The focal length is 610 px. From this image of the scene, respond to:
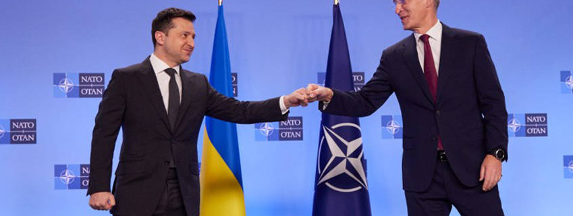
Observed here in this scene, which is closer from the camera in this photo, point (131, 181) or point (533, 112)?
point (131, 181)

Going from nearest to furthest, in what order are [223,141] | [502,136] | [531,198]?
[502,136]
[223,141]
[531,198]

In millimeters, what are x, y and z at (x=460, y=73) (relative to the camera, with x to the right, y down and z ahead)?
(784, -153, 2762)

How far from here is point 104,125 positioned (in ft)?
9.16

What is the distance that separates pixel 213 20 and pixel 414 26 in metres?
1.90

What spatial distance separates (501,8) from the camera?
4.74m

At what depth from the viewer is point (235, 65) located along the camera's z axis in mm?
4491

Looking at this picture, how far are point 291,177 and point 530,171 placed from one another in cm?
183

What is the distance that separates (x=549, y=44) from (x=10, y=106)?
4050 millimetres

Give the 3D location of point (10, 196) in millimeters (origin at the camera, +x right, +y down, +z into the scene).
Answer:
(-1955, 628, 4324)

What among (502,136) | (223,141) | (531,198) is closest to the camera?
(502,136)

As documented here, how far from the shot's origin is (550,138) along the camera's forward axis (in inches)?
186

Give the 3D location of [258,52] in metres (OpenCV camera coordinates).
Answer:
(-0.20, -0.41, 4.52)

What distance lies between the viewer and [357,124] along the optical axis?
13.4 ft

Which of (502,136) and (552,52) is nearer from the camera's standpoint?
(502,136)

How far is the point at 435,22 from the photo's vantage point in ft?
9.69

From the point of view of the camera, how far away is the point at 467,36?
9.21 feet

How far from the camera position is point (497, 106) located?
271 centimetres

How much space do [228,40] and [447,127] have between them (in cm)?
220

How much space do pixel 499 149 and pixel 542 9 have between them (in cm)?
253

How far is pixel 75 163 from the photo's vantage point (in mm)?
4373

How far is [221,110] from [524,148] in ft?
8.61

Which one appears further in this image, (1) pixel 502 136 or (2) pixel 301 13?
(2) pixel 301 13
